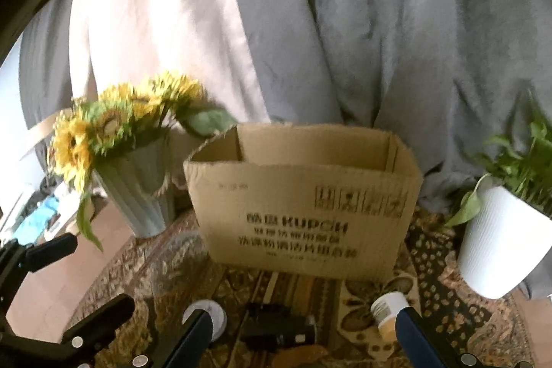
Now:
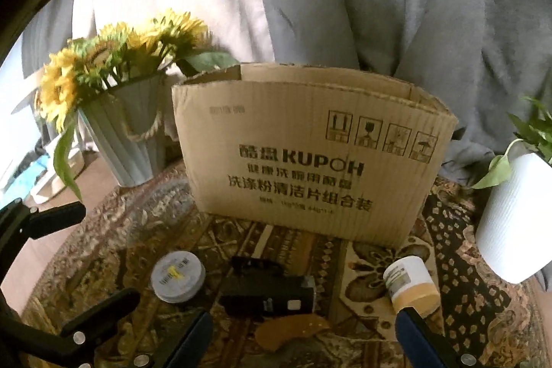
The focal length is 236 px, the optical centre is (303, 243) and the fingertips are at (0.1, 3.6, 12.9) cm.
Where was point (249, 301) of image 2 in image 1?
[264, 337]
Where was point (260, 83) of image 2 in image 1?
[259, 166]
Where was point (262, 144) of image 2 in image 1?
[265, 213]
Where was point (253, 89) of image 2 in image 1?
[254, 171]
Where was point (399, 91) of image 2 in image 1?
[378, 145]
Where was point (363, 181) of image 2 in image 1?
[348, 236]
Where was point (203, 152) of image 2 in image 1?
[215, 218]
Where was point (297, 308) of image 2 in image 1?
[303, 340]
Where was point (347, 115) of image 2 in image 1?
[331, 188]
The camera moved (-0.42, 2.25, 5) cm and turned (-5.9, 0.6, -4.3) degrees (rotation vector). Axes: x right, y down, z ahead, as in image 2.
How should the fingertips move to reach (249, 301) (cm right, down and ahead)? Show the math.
Same point in image 1: (264, 337)
Lens distortion: small
Without the rotation = (264, 337) rotated by (5.9, -0.6, 4.3) degrees = (257, 307)
Parallax in x = 257 - 249 = 8 px, too small to triangulate
Estimated depth ≈ 16.5 cm
Right of the camera ≈ -3.9 cm
Down from the camera ≈ 4.2 cm
From the fingertips = (right, down, depth) - fingertips = (-3.9, 4.2, 16.5) - (0.1, 3.6, 12.9) = (-4.0, 0.6, 3.6) cm
Would the fingertips close on that exact spot? no
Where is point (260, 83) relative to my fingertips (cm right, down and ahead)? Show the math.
Same point in image 1: (259, 166)
Lens distortion: too large to triangulate
Estimated depth ≈ 13.5 cm
Right of the camera ≈ -3.0 cm
Down from the camera ≈ -11.1 cm
From the fingertips = (right, down, depth) - fingertips = (-3.0, -11.1, 13.5) - (0.1, 3.6, 12.9) = (-3.1, -14.7, 0.6) cm
Would the fingertips close on that exact spot? no
